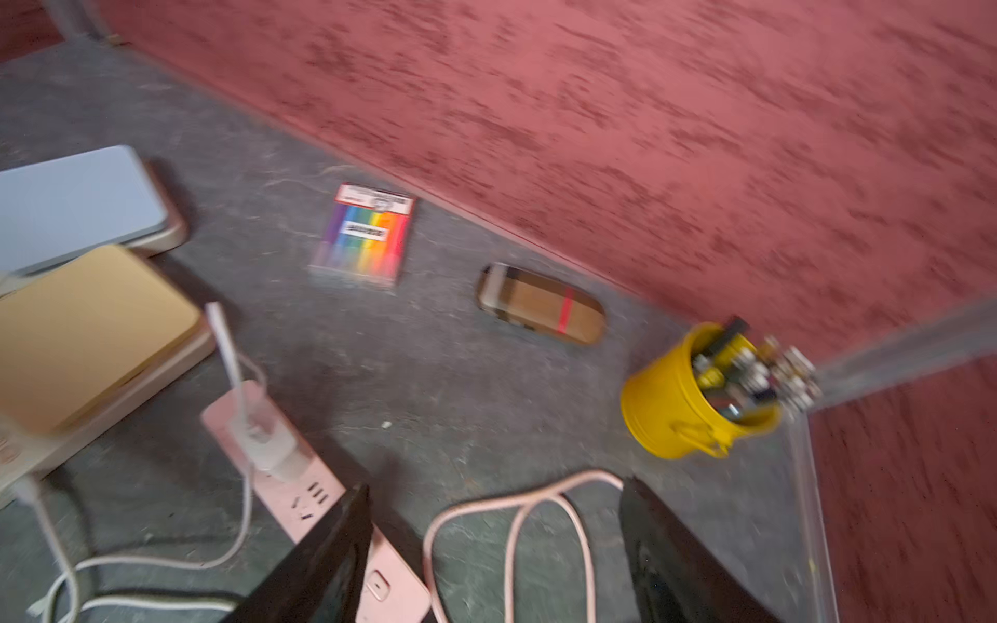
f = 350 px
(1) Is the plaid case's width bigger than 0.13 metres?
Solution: No
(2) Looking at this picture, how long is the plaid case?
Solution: 0.160 metres
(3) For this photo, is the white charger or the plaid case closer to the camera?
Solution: The white charger
